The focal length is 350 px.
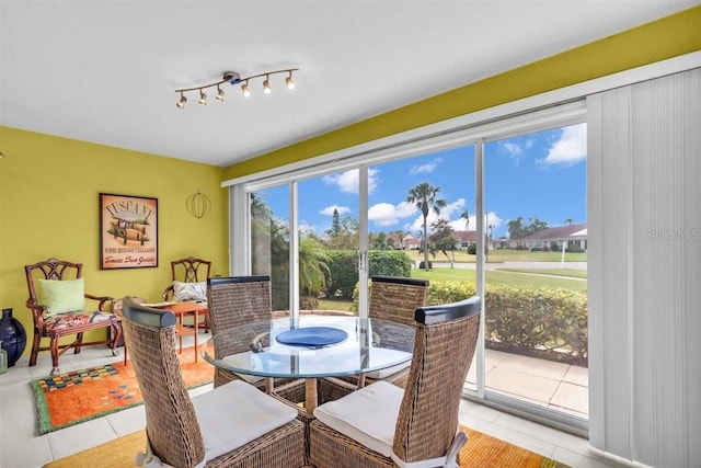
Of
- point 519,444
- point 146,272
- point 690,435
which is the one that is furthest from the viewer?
point 146,272

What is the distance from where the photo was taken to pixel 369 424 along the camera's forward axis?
150cm

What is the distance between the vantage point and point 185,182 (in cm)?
508

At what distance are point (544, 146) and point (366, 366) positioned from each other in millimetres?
2044

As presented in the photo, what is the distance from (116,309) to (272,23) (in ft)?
11.9

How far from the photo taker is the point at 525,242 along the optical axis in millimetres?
2633

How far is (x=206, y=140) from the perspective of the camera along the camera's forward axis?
4164mm

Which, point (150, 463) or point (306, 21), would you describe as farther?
point (306, 21)

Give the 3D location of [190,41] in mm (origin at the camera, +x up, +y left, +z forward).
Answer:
(1161, 966, 2115)

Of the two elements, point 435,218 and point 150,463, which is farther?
point 435,218

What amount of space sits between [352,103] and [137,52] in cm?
161

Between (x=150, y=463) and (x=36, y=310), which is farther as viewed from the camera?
(x=36, y=310)

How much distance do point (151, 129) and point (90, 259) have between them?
70.7 inches

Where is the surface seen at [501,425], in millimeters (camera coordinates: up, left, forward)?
(-1306, -1026, 2393)

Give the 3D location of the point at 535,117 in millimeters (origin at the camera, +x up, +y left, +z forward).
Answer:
(787, -1251, 2381)

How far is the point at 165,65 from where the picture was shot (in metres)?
2.40

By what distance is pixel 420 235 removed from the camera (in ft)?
10.7

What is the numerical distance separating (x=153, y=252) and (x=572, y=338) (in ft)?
15.7

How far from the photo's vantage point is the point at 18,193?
12.3 ft

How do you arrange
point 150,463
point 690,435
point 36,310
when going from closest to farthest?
point 150,463 → point 690,435 → point 36,310

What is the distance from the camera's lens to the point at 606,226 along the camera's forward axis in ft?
6.77

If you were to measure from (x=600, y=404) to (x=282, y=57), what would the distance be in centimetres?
291

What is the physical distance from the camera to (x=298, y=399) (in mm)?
2279
